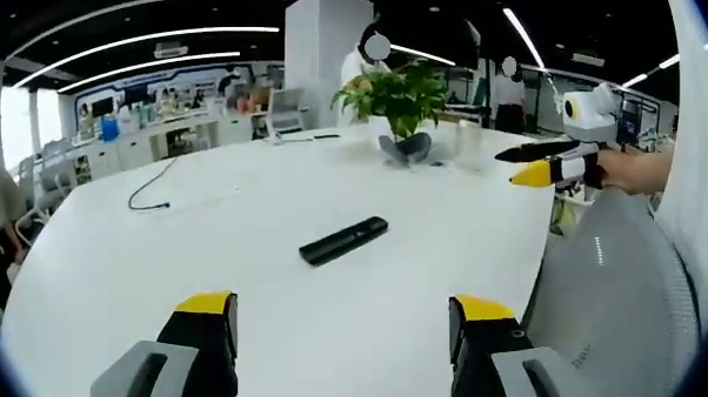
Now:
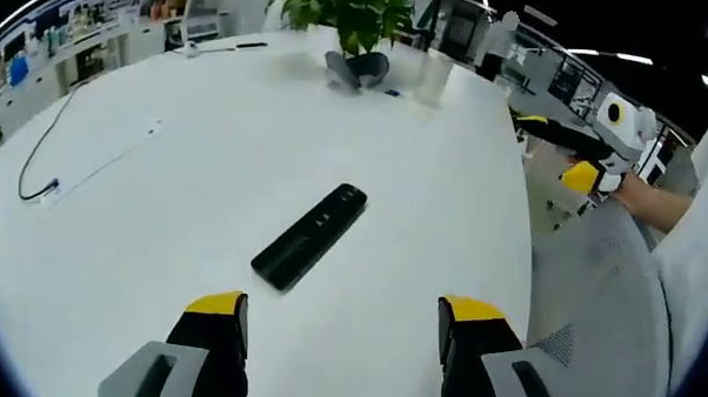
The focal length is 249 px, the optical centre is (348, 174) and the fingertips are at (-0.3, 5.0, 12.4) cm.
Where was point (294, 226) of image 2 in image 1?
[331, 235]
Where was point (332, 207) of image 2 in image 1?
[361, 227]
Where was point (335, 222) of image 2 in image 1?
[361, 235]
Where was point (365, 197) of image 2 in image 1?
[387, 224]
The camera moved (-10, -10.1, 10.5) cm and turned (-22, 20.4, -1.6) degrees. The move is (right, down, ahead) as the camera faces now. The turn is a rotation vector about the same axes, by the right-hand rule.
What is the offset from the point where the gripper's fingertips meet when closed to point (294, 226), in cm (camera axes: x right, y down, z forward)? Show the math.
In image 1: (331, 235)
Lens distortion: small
Corrected for the turn = (331, 235) rotated by (22, -20.4, 1.6) degrees = (235, 136)
Disparity in y = 136 - 226 = -90 px
Pixels from centre = 136 - 174 = -38 px
Depth = (focal length × move down - pixels from centre × move ahead) / disparity = (249 × (-10.1) - (-38) × 10.5) / (-90) = (-2514.9 - (-399)) / (-90) = -2115.9 / (-90) = 23.5 cm
Right of the camera ≈ -5.2 cm
Down from the camera ≈ 5.0 cm
Offset = (right, down, depth) - fingertips = (-5.2, 5.0, 23.5) - (-0.3, 5.0, 12.4) = (-4.9, 0.0, 11.1) cm
Is that point where the fingertips would close? no
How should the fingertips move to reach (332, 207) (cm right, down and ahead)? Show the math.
In image 1: (361, 227)
Lens distortion: small
Corrected for the turn = (361, 227) rotated by (22, -20.4, 1.6) degrees = (269, 128)
Disparity in y = 128 - 207 = -79 px
Pixels from centre = 128 - 174 = -46 px
Depth = (focal length × move down - pixels from centre × move ahead) / disparity = (249 × (-10.1) - (-46) × 10.5) / (-79) = (-2514.9 - (-483)) / (-79) = -2031.9 / (-79) = 25.7 cm
Right of the camera = (x - centre x) × depth / focal length = (332 - 348) × 25.7 / 249 = -1.7 cm
Down from the camera = (y - centre y) × depth / focal length = (207 - 174) × 25.7 / 249 = 3.4 cm
Offset = (right, down, depth) - fingertips = (-1.7, 3.4, 25.7) - (-0.3, 5.0, 12.4) = (-1.4, -1.6, 13.3) cm
Is that point where the fingertips would close? no
